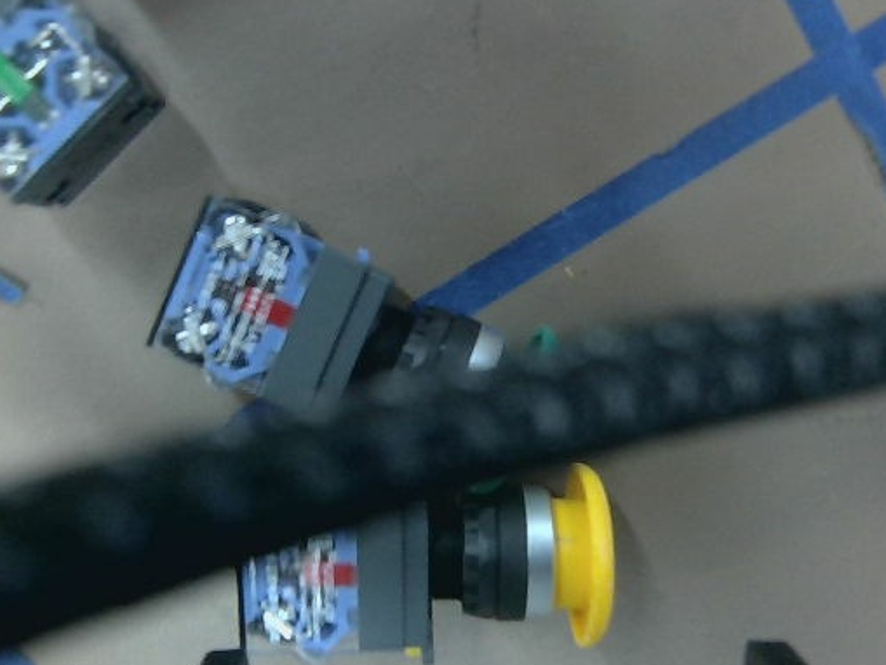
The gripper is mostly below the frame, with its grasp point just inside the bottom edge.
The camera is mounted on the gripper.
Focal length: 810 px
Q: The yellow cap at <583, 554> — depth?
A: roughly 171 mm
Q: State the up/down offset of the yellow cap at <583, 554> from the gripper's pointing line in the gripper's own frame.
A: 18 mm up
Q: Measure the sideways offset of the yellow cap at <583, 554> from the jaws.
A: 21 mm to the right
